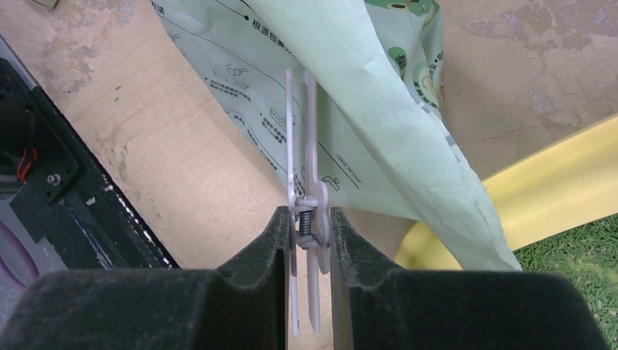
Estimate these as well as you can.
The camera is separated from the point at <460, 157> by 3.7 inches.
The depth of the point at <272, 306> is 2.3 inches.
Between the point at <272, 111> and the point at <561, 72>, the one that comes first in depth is the point at <272, 111>.
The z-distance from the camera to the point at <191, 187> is 13.3 inches.
